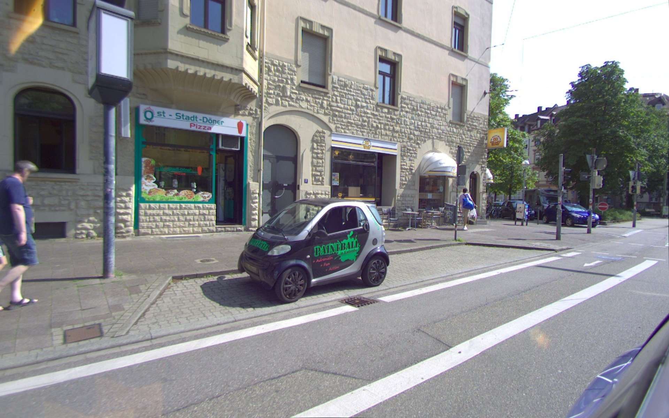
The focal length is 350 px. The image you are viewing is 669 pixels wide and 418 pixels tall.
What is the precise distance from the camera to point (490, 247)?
11.2 metres

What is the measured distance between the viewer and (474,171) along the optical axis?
62.6 feet

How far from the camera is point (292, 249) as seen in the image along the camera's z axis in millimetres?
5247

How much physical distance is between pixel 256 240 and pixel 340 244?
1.42 meters

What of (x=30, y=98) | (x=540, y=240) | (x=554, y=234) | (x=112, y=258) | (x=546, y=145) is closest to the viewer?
(x=112, y=258)

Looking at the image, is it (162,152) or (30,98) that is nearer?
(30,98)

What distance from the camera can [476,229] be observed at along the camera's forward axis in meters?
15.3

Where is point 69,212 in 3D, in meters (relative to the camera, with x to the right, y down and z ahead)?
(-6.54, 0.18, 8.68)

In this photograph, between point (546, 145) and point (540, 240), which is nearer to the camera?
point (540, 240)

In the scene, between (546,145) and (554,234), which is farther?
(546,145)

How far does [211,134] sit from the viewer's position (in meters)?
10.5

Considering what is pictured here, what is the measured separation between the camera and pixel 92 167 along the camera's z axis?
895 centimetres

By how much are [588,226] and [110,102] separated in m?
25.0

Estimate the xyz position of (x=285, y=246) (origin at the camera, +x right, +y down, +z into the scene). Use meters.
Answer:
(-0.70, 0.63, 5.47)

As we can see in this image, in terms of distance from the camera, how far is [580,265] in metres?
8.77

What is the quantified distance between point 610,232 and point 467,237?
10146mm

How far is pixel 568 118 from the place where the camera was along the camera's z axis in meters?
31.9

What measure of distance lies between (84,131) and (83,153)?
53 centimetres

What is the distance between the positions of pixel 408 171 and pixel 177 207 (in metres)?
9.96

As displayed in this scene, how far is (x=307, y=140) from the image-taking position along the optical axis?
12.6m

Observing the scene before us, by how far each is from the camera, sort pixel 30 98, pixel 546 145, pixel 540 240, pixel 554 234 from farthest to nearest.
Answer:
pixel 546 145 → pixel 554 234 → pixel 540 240 → pixel 30 98

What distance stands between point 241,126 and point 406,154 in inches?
307

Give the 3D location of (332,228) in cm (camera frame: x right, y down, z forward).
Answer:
(5, 46, 699)
